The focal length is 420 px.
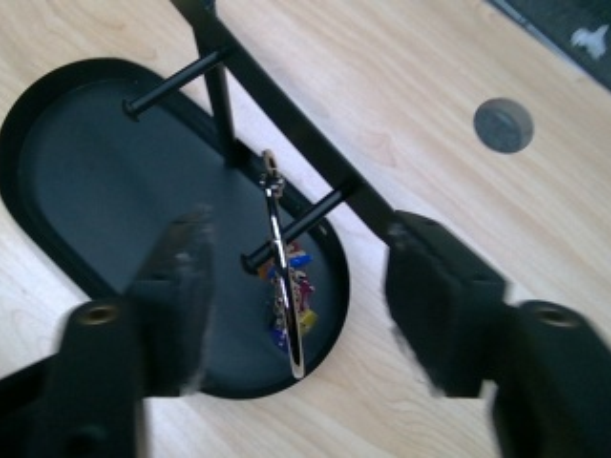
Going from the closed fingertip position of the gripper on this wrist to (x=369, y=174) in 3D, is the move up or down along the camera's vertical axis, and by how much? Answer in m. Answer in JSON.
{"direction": "up", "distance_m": 0.051}

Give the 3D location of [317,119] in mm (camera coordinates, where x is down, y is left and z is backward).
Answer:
(-92, -10, -350)

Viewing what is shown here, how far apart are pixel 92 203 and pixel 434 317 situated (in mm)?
307

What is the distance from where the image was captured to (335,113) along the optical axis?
0.353 metres

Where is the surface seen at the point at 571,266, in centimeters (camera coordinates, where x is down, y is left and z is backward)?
(2.9, -20.6, -34.2)

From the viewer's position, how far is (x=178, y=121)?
334mm

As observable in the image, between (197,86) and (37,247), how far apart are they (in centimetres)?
18.4

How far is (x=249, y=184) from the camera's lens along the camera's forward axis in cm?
32.9

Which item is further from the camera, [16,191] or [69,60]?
[69,60]

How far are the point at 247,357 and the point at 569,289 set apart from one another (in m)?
0.253

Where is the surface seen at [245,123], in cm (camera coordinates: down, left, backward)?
(-8.8, 5.1, -34.4)

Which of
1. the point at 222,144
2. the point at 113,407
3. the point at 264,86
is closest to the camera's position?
the point at 113,407

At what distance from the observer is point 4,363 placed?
28.6 centimetres

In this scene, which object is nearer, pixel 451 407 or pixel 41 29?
pixel 451 407

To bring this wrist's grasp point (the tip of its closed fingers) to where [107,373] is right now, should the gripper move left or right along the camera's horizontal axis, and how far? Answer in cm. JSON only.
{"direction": "left", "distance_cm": 2.6}

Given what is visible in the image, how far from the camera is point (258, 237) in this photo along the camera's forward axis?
32.2 centimetres

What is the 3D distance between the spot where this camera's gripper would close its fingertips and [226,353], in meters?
0.216

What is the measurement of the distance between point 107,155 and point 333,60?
0.207 m

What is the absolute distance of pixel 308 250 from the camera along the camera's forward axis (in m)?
0.322

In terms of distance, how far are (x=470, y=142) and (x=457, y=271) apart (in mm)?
310

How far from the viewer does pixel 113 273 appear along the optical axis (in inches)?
12.06

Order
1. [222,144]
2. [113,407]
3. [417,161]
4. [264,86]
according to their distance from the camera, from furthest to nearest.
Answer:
[417,161]
[222,144]
[264,86]
[113,407]

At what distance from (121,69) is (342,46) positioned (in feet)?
0.619

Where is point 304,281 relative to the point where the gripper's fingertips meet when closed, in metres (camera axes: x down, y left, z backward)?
(0.033, 0.000, -0.204)

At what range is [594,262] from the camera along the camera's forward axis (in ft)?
1.130

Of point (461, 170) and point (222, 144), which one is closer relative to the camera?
point (222, 144)

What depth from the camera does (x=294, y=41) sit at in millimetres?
363
